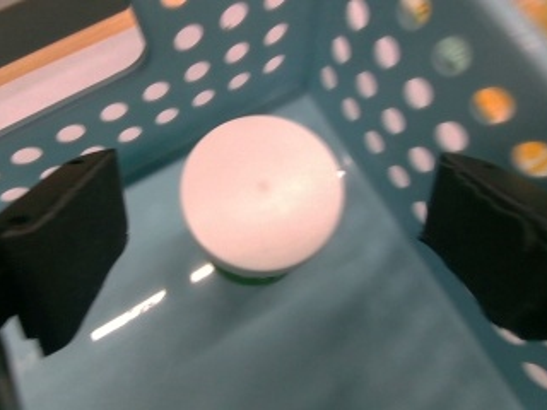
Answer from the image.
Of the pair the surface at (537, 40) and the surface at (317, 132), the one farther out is the surface at (317, 132).
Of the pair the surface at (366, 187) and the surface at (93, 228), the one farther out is the surface at (366, 187).
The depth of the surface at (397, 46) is 10.3 cm.
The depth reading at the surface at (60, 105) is 10.2 cm.
